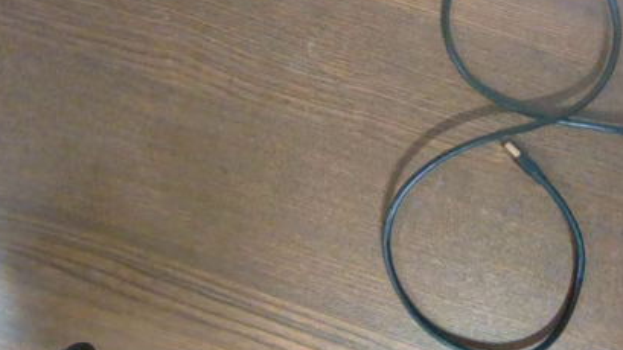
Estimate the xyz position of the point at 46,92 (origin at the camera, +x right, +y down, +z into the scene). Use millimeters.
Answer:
(-201, -63, 393)

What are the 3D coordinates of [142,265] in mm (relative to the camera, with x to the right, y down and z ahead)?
(-126, 69, 378)

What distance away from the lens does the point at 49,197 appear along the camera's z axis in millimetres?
386

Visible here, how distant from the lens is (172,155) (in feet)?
1.256

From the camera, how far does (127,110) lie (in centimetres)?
38.8

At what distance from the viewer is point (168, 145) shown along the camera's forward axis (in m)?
0.384

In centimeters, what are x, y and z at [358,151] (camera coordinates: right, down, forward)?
(3.6, -1.7, 37.5)

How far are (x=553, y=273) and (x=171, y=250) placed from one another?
0.948ft

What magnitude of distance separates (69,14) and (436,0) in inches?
11.08

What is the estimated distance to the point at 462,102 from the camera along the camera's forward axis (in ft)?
1.224

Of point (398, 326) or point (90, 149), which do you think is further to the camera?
point (90, 149)

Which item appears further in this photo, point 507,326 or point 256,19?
point 256,19

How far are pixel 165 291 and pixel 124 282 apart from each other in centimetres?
3.2

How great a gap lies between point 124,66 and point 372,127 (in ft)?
0.639

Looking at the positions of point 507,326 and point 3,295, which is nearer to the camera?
point 507,326

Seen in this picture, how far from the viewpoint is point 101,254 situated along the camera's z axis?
38.0 centimetres

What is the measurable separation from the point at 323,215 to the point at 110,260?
0.164 m

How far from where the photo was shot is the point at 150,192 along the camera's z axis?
38.2 cm

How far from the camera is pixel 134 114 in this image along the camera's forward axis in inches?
15.24

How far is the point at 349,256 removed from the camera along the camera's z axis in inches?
14.52

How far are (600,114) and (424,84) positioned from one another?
5.42 inches
